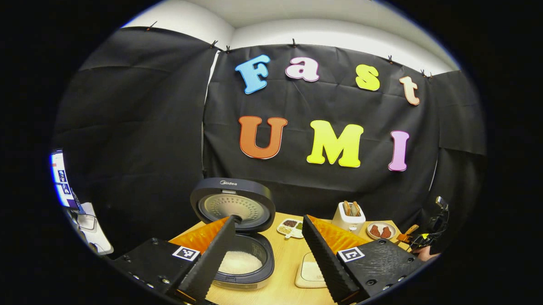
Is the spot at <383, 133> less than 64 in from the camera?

Yes.

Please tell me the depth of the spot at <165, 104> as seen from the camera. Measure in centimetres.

That's 68.0 cm.

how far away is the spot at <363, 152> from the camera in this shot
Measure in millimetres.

I'd say 763 mm.

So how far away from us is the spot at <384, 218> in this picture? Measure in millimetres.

Looks like 651 mm.

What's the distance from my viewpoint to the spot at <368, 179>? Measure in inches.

Close to 29.3 in.

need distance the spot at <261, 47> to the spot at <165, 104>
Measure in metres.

My estimate is 0.868 m.

